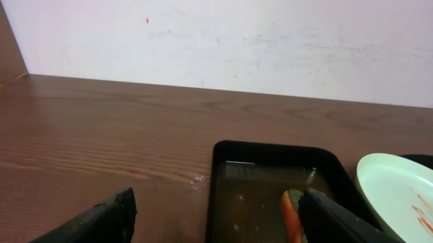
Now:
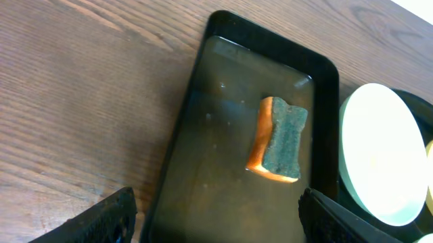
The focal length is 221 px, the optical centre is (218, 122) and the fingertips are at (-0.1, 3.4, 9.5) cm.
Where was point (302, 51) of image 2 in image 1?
[297, 151]
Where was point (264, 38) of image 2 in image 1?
[262, 151]
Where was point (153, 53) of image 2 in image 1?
[176, 188]
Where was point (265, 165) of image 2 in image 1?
out of view
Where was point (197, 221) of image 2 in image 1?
out of view
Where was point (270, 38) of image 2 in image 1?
[266, 148]
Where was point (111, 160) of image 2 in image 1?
out of view
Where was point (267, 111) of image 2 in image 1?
[288, 204]
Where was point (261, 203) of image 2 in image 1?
out of view
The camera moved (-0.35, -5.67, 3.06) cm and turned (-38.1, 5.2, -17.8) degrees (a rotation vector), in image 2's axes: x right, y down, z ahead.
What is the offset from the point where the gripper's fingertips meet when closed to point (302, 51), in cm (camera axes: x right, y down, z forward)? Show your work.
Match in image 1: (297, 151)
Lens distortion: small
Without the rotation = (297, 151) rotated by (38.1, -5.2, 17.8) degrees = (293, 19)
Parallax in y = 19 − 51 = -32 px
Pixels from centre = 19 − 122 = -103 px
Depth = (focal length × move down − pixels from centre × move ahead) ÷ parallax = (221 × (-5.67) − (-103) × 3.06) ÷ (-32) = (-1253.07 − (-315.18)) ÷ (-32) = -937.89 ÷ (-32) = 29.3 cm
Right of the camera = (x − centre x) × depth ÷ focal length = (302 − 218) × 29.3 ÷ 221 = 11.1 cm
Down from the camera = (y − centre y) × depth ÷ focal length = (51 − 122) × 29.3 ÷ 221 = -9.4 cm
From the fingertips = (right, down, depth) − fingertips = (11.1, -9.4, 29.3) − (-0.1, 3.4, 9.5) = (11.2, -12.8, 19.8) cm
Between the fingers? no
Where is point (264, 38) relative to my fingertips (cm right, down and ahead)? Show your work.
Match in image 1: (262, 151)
Lens distortion: small
Without the rotation = (262, 151) rotated by (38.1, -5.2, 17.8) degrees = (258, 6)
Parallax in y = 6 − 38 = -32 px
Pixels from centre = 6 − 122 = -116 px
Depth = (focal length × move down − pixels from centre × move ahead) ÷ parallax = (221 × (-5.67) − (-116) × 3.06) ÷ (-32) = (-1253.07 − (-354.96)) ÷ (-32) = -898.11 ÷ (-32) = 28.1 cm
Right of the camera = (x − centre x) × depth ÷ focal length = (264 − 218) × 28.1 ÷ 221 = 5.8 cm
Down from the camera = (y − centre y) × depth ÷ focal length = (38 − 122) × 28.1 ÷ 221 = -10.7 cm
From the fingertips = (right, down, depth) − fingertips = (5.8, -10.7, 28.1) − (-0.1, 3.4, 9.5) = (5.9, -14.1, 18.6) cm
Between the fingers? no
